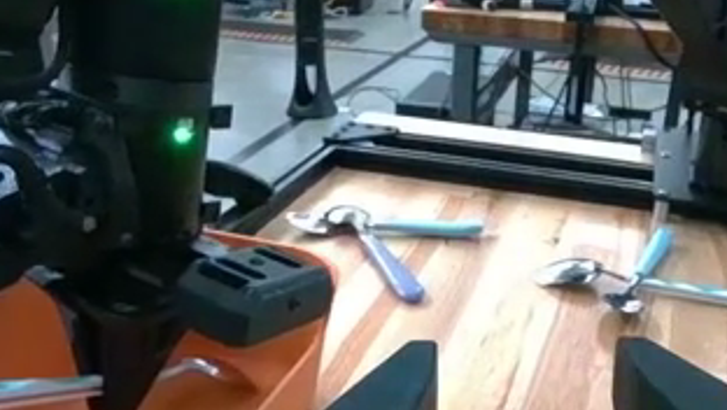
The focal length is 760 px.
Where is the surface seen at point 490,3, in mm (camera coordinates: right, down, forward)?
(294, -460, 1728)

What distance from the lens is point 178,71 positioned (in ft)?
0.957

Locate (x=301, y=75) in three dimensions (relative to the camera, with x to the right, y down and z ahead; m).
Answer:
(-0.280, -0.617, 3.735)

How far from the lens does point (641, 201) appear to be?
2.144 feet

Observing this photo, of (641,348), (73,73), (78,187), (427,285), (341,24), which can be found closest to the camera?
(641,348)

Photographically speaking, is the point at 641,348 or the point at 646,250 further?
the point at 646,250

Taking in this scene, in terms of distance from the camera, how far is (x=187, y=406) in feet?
1.335

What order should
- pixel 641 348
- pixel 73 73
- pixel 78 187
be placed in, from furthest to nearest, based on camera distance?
pixel 73 73 > pixel 78 187 > pixel 641 348

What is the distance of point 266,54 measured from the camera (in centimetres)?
488.7

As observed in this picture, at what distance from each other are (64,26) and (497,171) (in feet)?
1.553

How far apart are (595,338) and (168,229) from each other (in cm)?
28.3

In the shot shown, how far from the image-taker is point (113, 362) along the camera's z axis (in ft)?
1.082

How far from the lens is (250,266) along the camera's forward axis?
286 mm

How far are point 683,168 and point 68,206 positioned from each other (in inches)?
22.08

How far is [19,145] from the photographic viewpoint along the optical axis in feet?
0.907

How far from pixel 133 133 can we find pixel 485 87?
1.760m

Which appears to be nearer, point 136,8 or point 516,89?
point 136,8

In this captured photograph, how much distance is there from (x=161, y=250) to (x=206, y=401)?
134 mm

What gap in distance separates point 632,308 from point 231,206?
0.323 m

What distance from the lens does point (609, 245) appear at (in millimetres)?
586

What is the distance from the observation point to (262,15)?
5827 millimetres

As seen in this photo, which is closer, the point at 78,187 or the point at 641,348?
the point at 641,348

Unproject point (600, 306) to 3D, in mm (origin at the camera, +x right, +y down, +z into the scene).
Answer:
(163, 70, 502)
